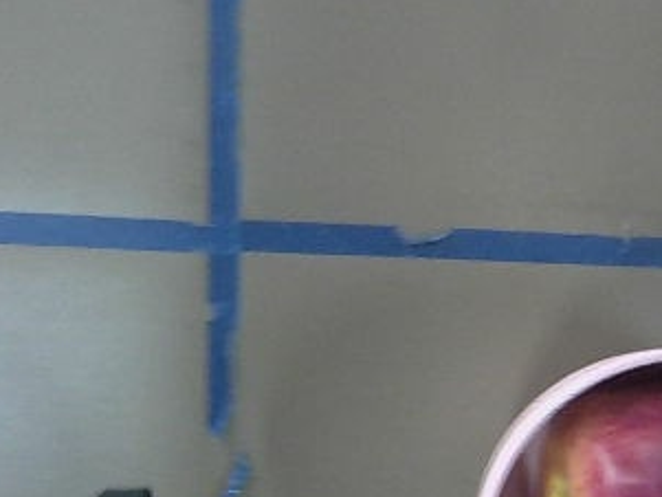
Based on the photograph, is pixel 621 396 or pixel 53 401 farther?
pixel 53 401

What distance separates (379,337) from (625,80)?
109 millimetres

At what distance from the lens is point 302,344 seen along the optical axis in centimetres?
31.9

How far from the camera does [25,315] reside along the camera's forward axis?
1.042 ft

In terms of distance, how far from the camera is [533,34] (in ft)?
1.020

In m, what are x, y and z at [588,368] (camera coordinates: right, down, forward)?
(0.079, 0.037, 0.312)

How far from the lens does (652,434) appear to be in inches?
10.51

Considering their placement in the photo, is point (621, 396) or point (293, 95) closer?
point (621, 396)

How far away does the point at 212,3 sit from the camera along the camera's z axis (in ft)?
1.019

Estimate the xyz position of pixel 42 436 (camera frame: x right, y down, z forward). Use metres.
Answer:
(-0.088, 0.058, 0.321)

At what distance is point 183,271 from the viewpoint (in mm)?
317

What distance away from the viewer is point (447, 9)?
1.018 ft

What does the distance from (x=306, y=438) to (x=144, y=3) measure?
14.1cm

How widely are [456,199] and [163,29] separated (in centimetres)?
10.1

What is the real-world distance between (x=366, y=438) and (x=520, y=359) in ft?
0.178

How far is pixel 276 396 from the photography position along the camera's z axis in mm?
320

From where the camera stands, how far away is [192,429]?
321 millimetres

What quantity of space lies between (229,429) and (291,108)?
10.1 centimetres

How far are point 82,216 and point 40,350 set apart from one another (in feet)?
0.142

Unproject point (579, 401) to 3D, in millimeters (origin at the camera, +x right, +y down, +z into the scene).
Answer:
(70, 43, 286)

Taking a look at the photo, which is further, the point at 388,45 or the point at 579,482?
the point at 388,45
